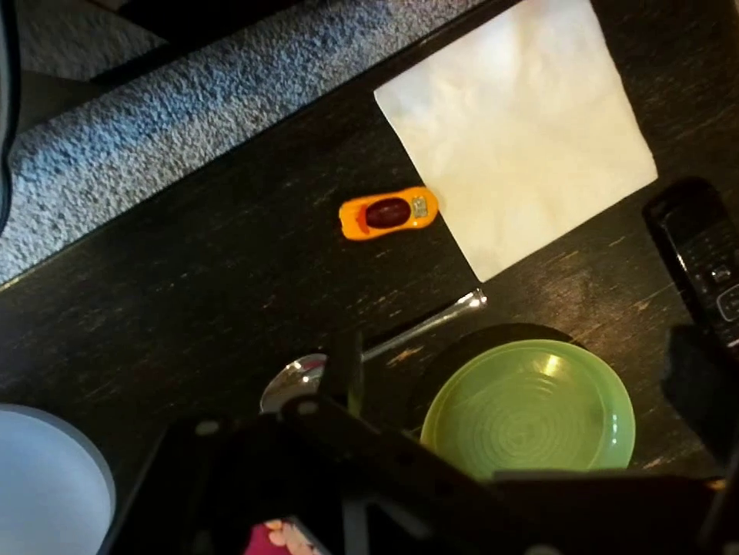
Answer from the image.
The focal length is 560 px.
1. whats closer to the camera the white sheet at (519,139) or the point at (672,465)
I'd say the white sheet at (519,139).
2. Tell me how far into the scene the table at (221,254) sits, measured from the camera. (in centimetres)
About 43.5 centimetres.
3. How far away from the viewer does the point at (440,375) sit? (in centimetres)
The depth is 46.2 centimetres.
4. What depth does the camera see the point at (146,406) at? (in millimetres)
463 millimetres.
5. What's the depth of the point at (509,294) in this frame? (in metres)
About 0.450 metres.
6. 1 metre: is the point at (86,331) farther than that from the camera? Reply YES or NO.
NO
